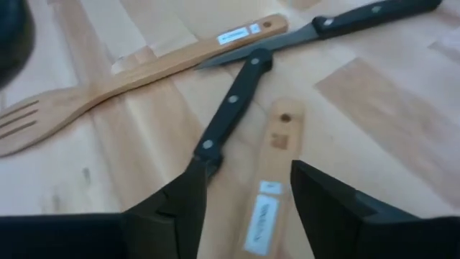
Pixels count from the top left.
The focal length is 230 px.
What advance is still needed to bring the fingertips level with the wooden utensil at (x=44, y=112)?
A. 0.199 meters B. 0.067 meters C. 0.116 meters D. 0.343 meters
C

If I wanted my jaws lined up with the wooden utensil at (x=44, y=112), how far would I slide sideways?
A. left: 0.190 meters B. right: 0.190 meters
A

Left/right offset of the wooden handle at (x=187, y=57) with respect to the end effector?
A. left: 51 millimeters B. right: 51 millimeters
A

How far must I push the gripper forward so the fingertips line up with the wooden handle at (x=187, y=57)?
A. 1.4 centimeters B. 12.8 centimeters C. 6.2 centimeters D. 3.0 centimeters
B

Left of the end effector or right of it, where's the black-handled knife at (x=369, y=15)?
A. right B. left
A

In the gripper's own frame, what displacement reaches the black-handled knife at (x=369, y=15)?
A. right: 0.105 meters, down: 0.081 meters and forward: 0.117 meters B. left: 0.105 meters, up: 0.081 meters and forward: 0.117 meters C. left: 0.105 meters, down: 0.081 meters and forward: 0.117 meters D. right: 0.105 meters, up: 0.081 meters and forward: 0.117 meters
D

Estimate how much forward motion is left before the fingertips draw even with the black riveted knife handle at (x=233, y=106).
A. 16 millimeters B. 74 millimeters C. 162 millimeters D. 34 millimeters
B

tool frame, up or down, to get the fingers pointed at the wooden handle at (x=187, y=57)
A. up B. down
A

